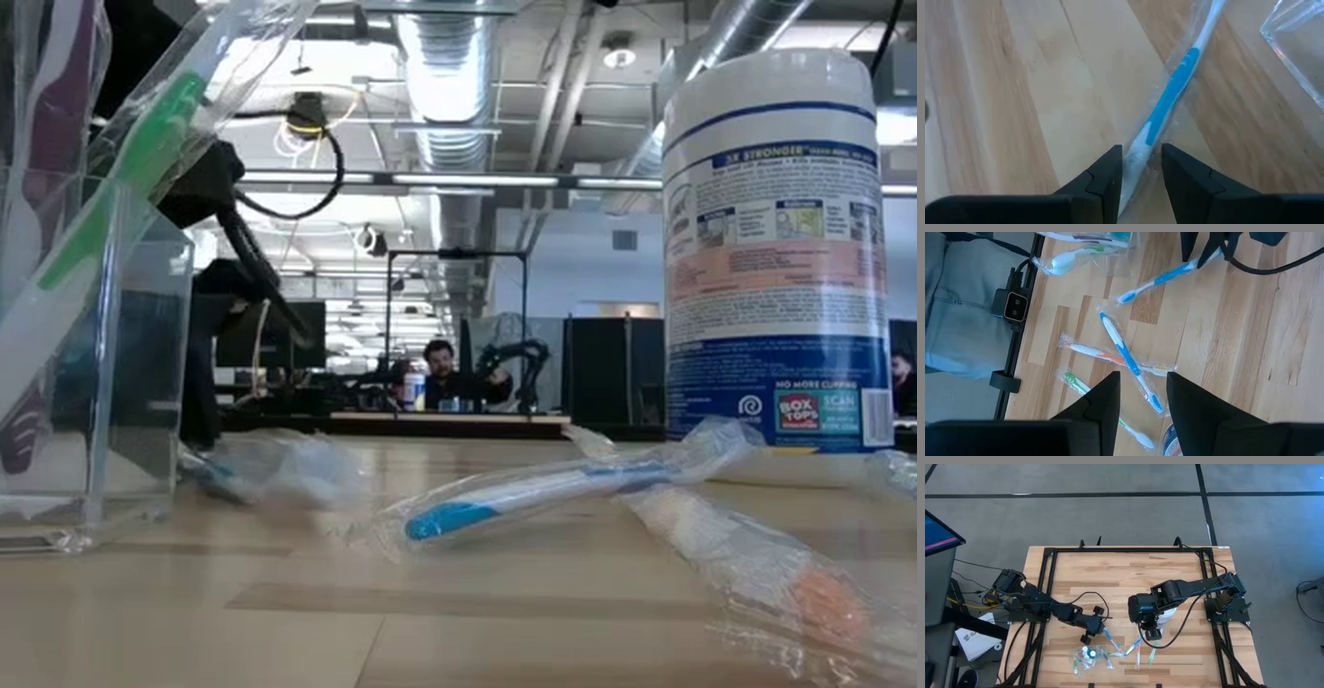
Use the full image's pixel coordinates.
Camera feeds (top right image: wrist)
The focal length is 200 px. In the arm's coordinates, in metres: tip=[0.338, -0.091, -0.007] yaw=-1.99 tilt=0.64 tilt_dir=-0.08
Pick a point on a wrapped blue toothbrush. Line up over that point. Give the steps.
Wrapped blue toothbrush: pixel (1174, 93)
Where the gripper would land: (1144, 149)
Gap right in the picture ≈ 0.017 m
Gap up in the picture ≈ 0.030 m
Picture right, in the arm's axes = (cos(yaw), sin(yaw)) = (cos(-1.99), sin(-1.99)) = (-0.407, -0.913)
Picture up, in the arm's axes = (-sin(yaw), cos(yaw)) = (0.913, -0.407)
Move = gap right × picture right + gap up × picture up = 0.017 × (-0.407, -0.913) + 0.030 × (0.913, -0.407) = (0.020, -0.028) m
Goal = tip + move = (0.338, -0.091) + (0.020, -0.028) = (0.358, -0.119) m
Length of the move = √(0.020² + (-0.028)²) = 0.034 m
Lined up to begin with (within 0.02 m)? 0.034 ≥ 0.02, so no
